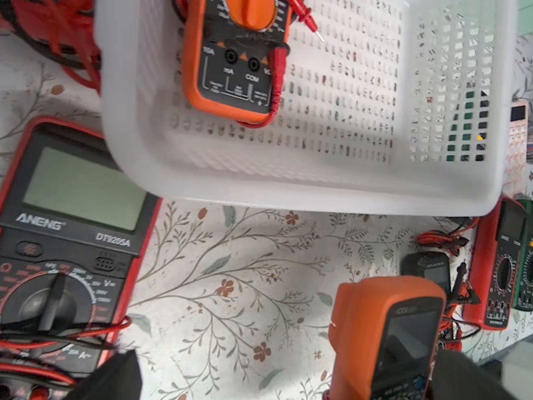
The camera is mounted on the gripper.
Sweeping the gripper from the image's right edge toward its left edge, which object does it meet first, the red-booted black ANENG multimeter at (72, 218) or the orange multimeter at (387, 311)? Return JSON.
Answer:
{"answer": "the orange multimeter"}
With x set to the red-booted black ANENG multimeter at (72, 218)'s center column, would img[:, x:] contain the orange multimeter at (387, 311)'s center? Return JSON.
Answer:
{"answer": "yes"}
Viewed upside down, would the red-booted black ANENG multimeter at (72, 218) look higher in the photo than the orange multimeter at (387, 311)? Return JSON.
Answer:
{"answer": "no"}
